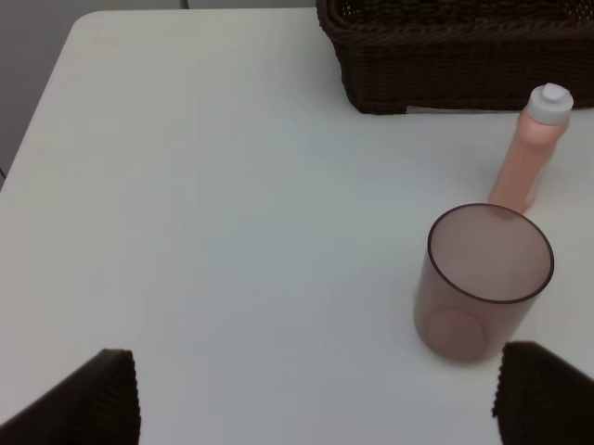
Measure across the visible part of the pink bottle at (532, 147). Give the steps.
True size ≈ 3.0 cm
Edges: (512, 138), (551, 156)
Size in the image = √((551 − 512)² + (156 − 138)²) = 43 px
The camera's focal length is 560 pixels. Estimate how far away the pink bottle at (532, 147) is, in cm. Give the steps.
Depth = focal length × true size / size in the image = 560 × 3.0 / 43 = 39.1 cm
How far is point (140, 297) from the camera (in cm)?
42.5
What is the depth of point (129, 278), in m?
0.436
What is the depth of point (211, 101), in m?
0.572
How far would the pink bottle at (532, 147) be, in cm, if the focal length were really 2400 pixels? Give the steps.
Depth = focal length × true size / size in the image = 2400 × 3.0 / 43 = 167.4 cm
